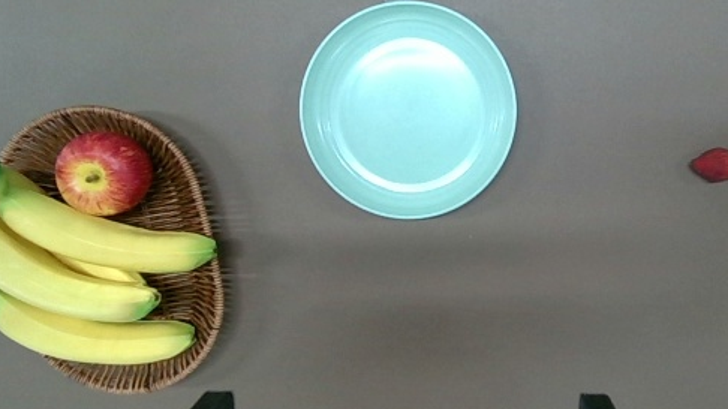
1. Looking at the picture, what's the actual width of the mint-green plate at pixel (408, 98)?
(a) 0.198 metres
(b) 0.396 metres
a
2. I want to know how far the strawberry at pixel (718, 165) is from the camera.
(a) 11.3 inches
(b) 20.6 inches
b
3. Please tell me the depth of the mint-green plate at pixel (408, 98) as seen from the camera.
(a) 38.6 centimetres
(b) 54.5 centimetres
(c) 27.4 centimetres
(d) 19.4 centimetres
b
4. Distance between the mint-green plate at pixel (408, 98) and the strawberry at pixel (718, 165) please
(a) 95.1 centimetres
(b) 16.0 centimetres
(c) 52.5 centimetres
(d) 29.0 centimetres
d
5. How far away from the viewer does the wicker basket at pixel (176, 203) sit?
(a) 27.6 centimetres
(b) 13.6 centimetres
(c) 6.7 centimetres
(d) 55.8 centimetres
d
